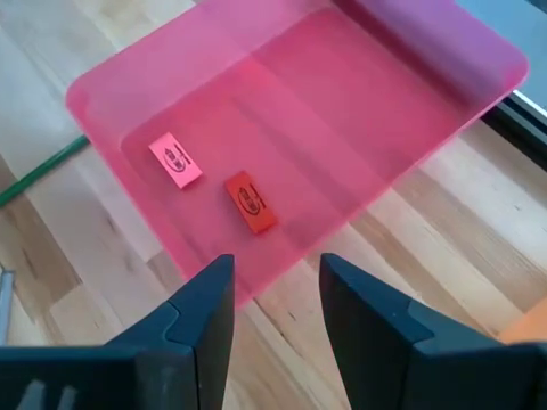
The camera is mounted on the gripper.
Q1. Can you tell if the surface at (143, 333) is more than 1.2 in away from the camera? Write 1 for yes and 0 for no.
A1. 1

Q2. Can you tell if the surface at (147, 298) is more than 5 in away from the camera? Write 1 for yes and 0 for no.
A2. 1

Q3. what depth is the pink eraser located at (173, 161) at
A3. 11.3 in

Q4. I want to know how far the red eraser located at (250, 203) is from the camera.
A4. 10.9 in

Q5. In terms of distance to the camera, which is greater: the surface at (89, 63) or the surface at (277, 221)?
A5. the surface at (89, 63)

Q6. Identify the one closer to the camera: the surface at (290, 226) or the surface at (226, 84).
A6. the surface at (290, 226)

